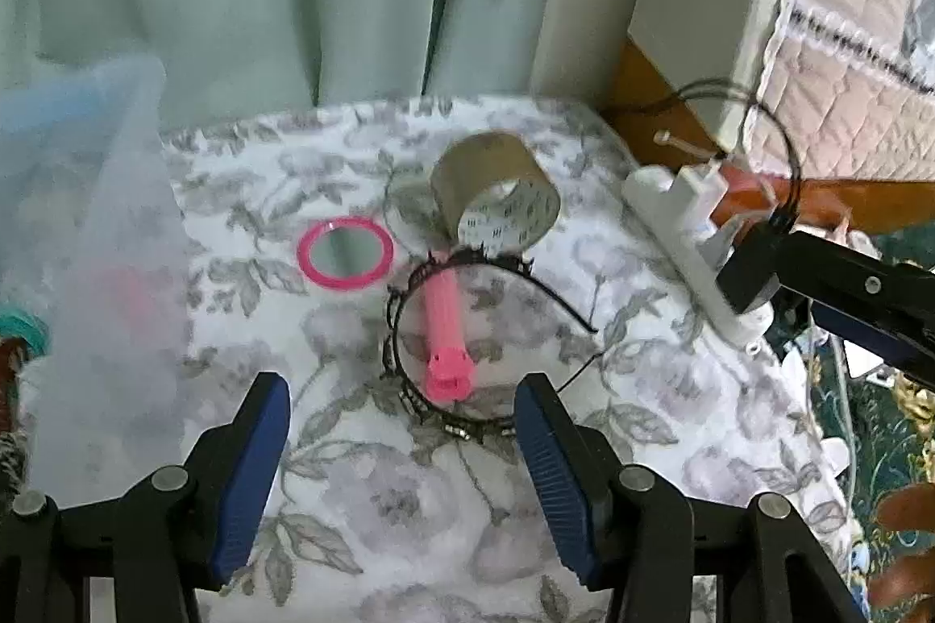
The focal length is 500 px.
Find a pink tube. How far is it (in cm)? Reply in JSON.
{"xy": [446, 338], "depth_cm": 31.1}
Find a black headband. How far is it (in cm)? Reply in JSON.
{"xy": [396, 353], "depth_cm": 32.1}
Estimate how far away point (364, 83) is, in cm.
48.3
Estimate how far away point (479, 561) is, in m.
0.237
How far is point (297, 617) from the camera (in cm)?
21.2
